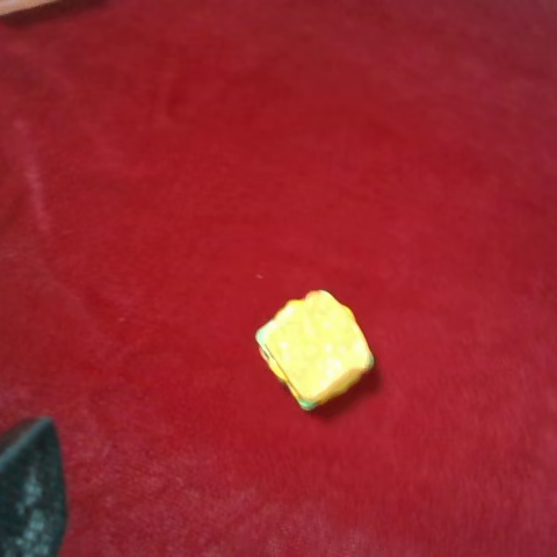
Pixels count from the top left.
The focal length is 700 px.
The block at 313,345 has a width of 5.6 cm.
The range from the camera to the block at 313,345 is 39.9 cm.
